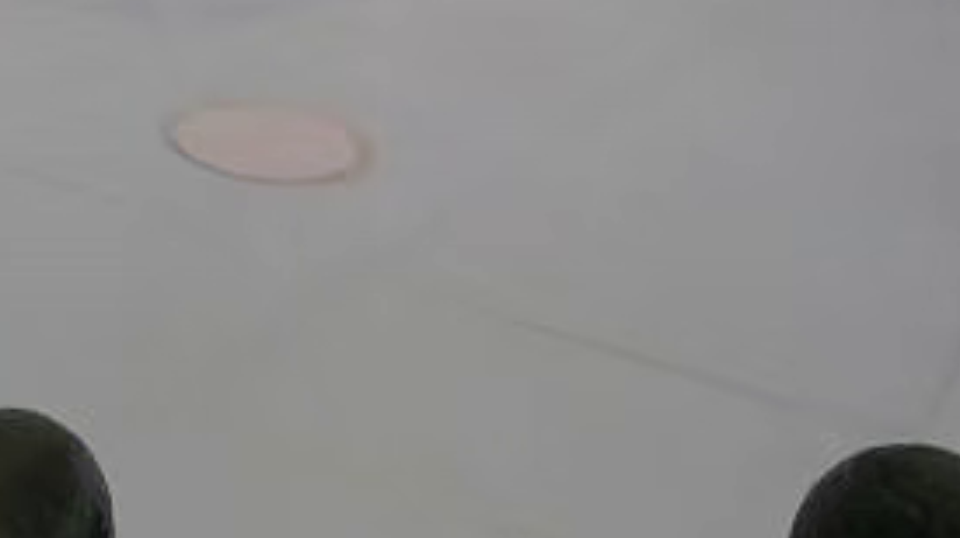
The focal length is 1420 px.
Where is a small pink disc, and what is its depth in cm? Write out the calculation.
Pixel: (274, 148)
Endpoints: (169, 143), (368, 143)
Apparent span = 368 - 169 = 199 px
Actual span ~ 5.8 cm
Depth = focal length * actual span / apparent span = 1420 * 5.8 / 199 = 41.4 cm
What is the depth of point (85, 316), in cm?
30.1
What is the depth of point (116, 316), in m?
0.304
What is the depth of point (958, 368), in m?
0.343
